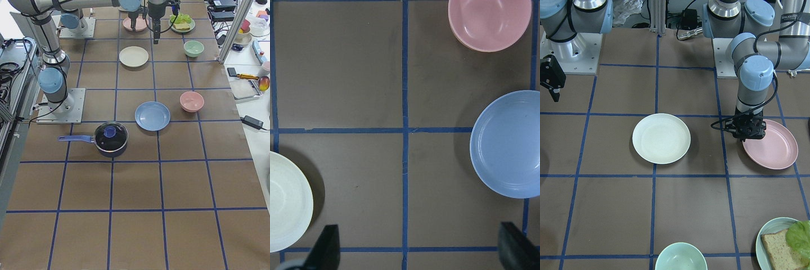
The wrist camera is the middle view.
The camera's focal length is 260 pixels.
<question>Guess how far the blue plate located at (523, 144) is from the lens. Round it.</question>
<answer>50 centimetres.</answer>
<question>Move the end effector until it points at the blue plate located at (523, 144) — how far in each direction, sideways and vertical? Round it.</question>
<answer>Right by 23 centimetres, then up by 0 centimetres.</answer>
